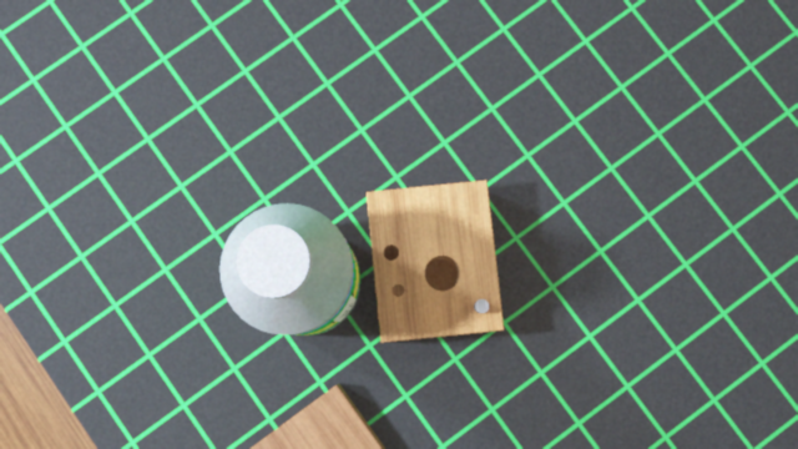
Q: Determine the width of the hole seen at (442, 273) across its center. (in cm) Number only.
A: 2
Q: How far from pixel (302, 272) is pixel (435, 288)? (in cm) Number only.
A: 14
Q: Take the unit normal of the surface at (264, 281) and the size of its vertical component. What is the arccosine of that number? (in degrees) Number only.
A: 0
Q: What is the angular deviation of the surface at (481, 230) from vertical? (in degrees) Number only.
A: 90
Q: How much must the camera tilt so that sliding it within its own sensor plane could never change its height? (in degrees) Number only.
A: 7
